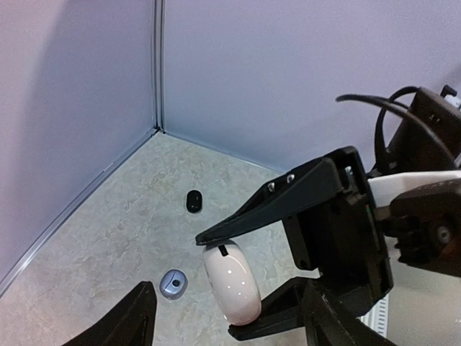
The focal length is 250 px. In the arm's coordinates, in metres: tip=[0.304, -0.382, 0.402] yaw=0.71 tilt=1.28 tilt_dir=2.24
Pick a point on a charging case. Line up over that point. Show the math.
Charging case: pixel (232, 283)
Spot straight below the gripper: (224, 307)
Offset right in the picture ≈ 0.003 m
Offset up in the picture ≈ 0.010 m
Picture right, in the arm's axes = (cos(yaw), sin(yaw)) = (cos(0.71), sin(0.71)) = (0.758, 0.652)
Picture up, in the arm's axes = (-sin(yaw), cos(yaw)) = (-0.652, 0.758)
Move = offset right × picture right + offset up × picture up = 0.003 × (0.758, 0.652) + 0.010 × (-0.652, 0.758) = (-0.004, 0.010) m
New position = tip + move = (0.304, -0.382) + (-0.004, 0.010) = (0.300, -0.372) m
Length of the move = √((-0.004)² + 0.010²) = 0.011 m
Lined up before the move (within 0.02 m)? 0.011 < 0.02, so yes
